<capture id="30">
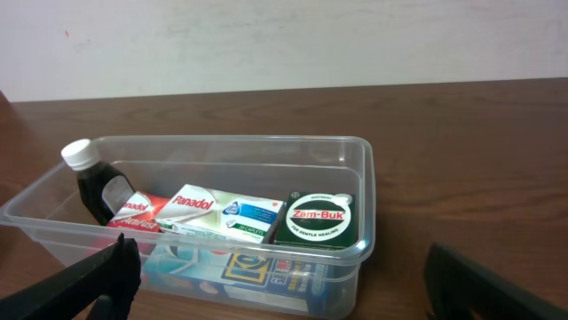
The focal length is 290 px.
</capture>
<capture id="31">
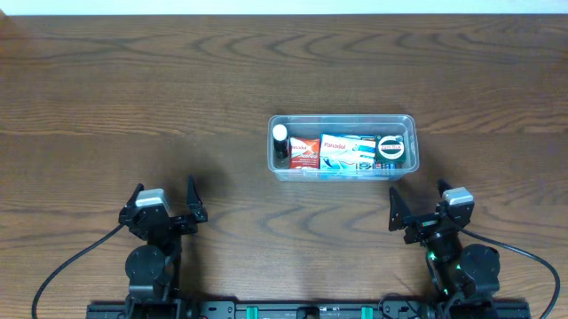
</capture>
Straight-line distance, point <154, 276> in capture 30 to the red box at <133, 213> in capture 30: 8.3cm.
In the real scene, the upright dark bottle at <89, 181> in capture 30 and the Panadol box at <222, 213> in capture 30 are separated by 15.5cm, point to point.
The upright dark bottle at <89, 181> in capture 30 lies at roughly 30.3cm from the camera.
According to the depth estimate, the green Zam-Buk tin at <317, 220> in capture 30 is 24.5cm from the camera.
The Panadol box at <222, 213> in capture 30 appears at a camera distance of 26.9cm.
